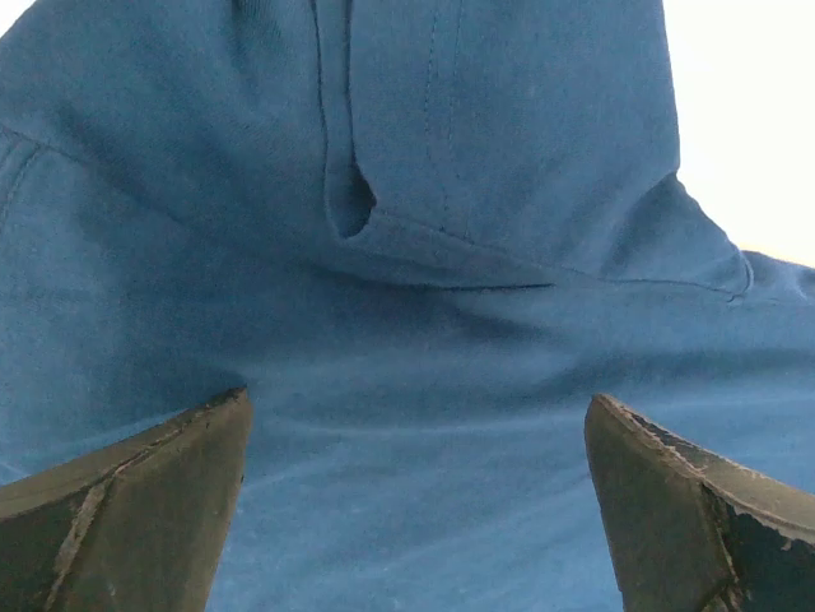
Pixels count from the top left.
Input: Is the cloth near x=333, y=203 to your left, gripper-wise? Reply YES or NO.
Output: YES.
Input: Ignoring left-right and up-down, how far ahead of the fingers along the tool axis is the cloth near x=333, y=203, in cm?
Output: Roughly 2.2 cm ahead of the tips.
